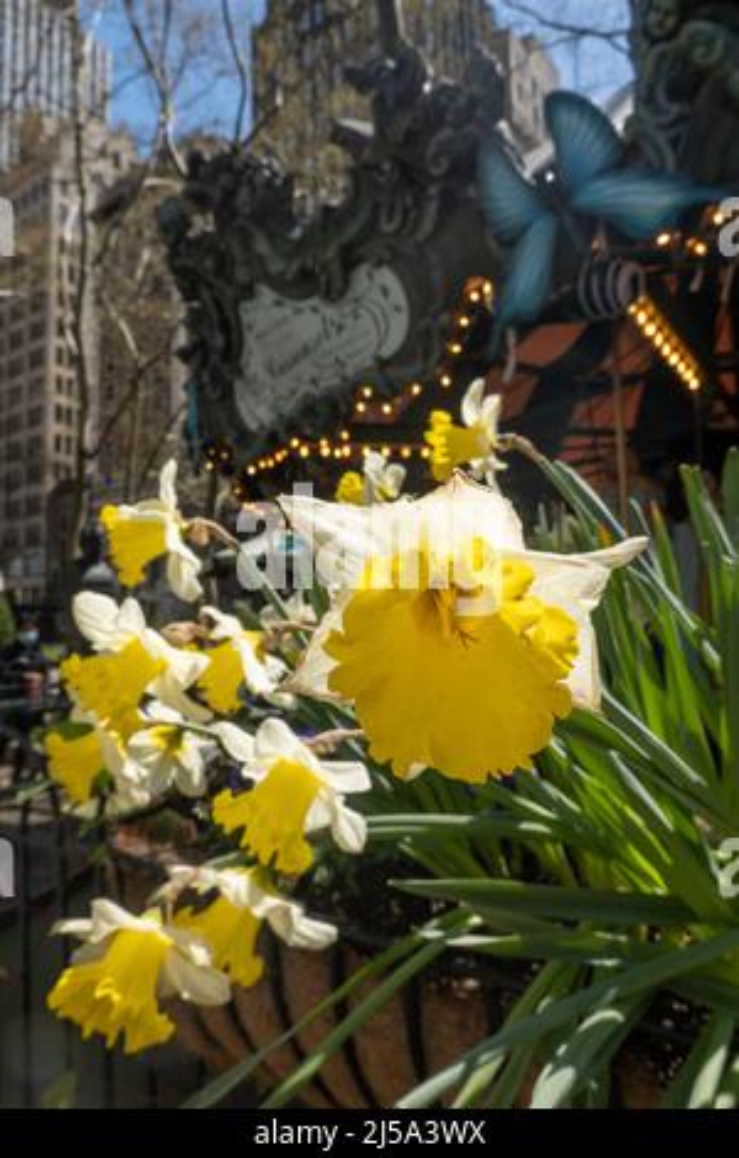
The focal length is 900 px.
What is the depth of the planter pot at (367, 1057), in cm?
37.7
